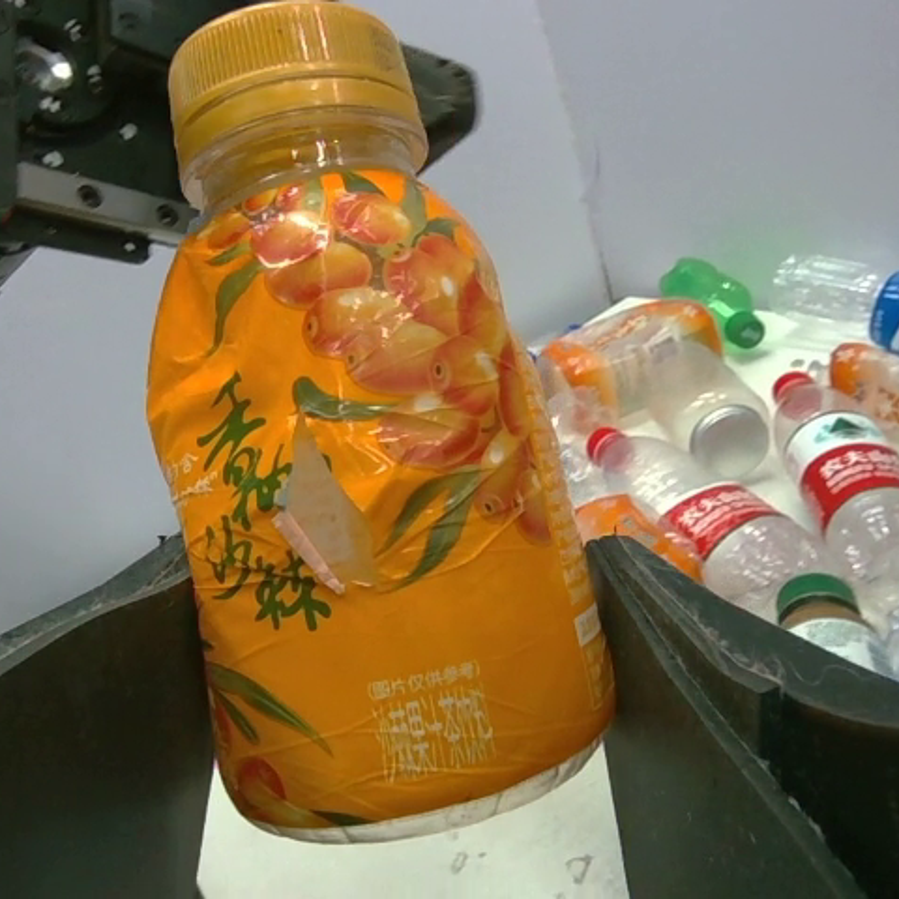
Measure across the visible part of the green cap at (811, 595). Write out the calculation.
Actual size ≈ 3.5 cm
Endpoints: (778, 599), (850, 592)
Size in pixels = √((850 − 778)² + (599 − 592)²) = 72 px
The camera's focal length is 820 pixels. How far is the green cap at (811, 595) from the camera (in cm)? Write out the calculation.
Depth = focal length × actual size ÷ size in pixels = 820 × 3.5 ÷ 72 = 39.9 cm
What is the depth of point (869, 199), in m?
0.678
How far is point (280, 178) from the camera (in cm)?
11.5
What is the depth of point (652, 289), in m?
0.937
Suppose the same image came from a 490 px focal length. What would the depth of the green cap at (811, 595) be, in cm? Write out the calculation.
Depth = focal length × actual size ÷ size in pixels = 490 × 3.5 ÷ 72 = 23.8 cm
